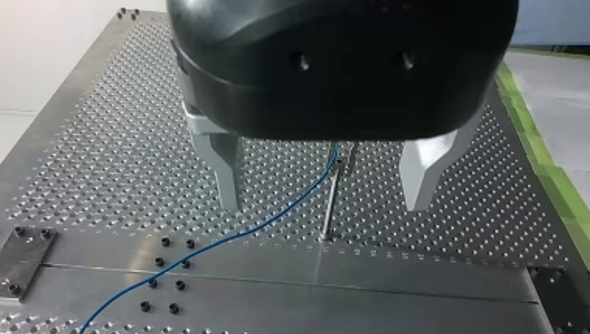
Question: If you stretched a string from the point at [496, 205] straight to the point at [67, 14], how long would it be?
a. 71.4 cm
b. 650.6 cm
c. 149.2 cm
d. 311.5 cm
Answer: c. 149.2 cm

Question: How far from the camera would you say the point at [160, 198] is?
a. 63.0 cm
b. 116.2 cm
c. 214.3 cm
d. 34.2 cm
Answer: a. 63.0 cm

Question: Distance of the point at [235, 271] relative to the point at [513, 229]?
a. 182.5 cm
b. 108.2 cm
c. 64.1 cm
d. 38.0 cm
Answer: d. 38.0 cm

Question: From the camera's point of view, how much farther is the point at [496, 205] than the point at [235, 271]?
a. 12.8 cm
b. 7.4 cm
c. 22.0 cm
Answer: a. 12.8 cm

